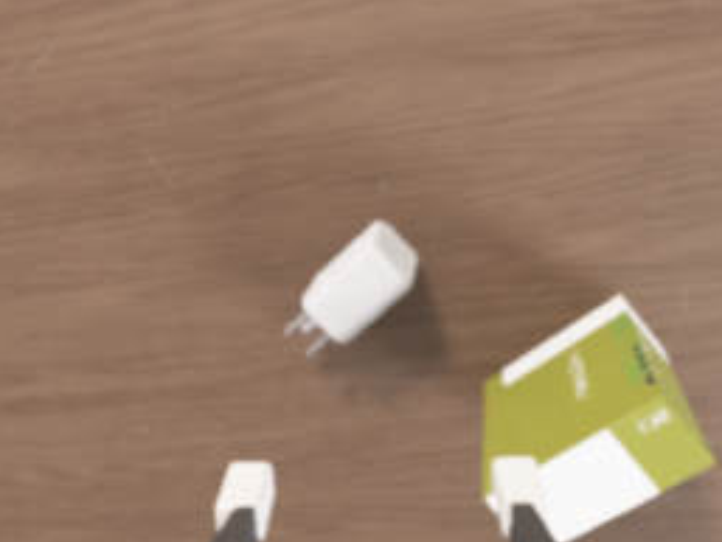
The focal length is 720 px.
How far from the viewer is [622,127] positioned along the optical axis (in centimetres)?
26.9

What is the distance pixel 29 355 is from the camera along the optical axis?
351 millimetres

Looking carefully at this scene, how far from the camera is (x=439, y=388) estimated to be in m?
0.32

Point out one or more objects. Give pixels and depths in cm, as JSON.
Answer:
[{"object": "box", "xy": [594, 419], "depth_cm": 23.1}, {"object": "plug", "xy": [358, 285], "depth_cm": 27.0}]

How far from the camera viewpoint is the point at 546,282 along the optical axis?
29.4cm
